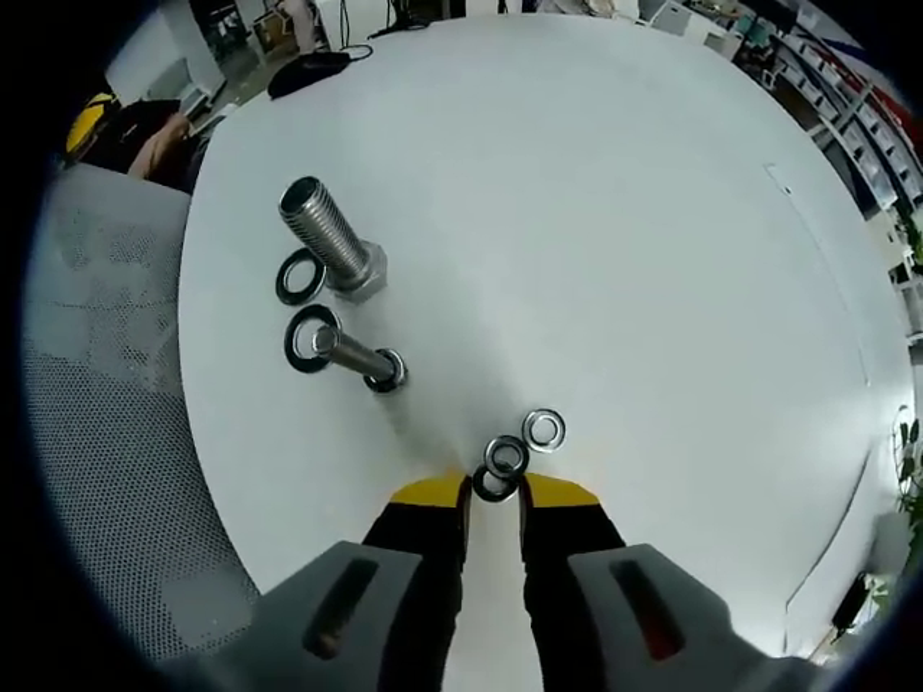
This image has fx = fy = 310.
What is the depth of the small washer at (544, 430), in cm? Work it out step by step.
True size: about 1.9 cm
Edge pixels: (522, 430), (566, 430)
Size in the image = 566 - 522 = 44 px
Depth = focal length * true size / size in the image = 310 * 1.9 / 44 = 13.4 cm
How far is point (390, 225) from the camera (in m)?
0.152
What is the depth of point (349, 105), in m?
0.189
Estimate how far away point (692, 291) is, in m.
0.143
